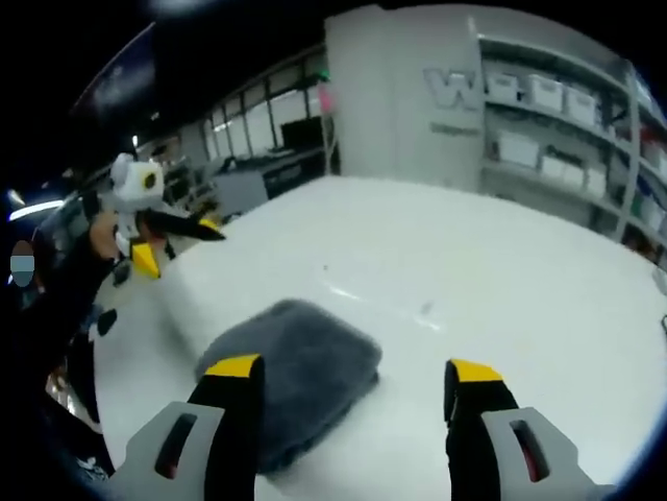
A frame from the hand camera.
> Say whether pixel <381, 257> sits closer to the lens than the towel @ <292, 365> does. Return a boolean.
False
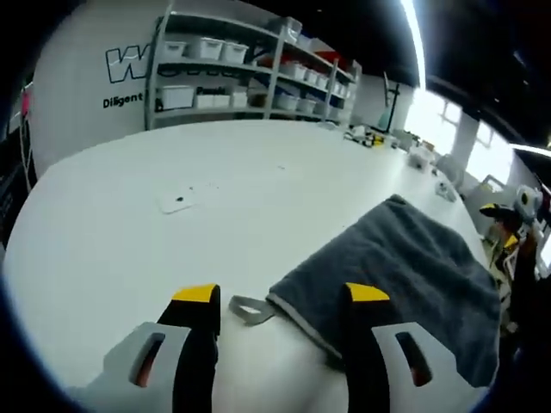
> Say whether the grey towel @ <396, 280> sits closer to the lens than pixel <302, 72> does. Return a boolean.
True
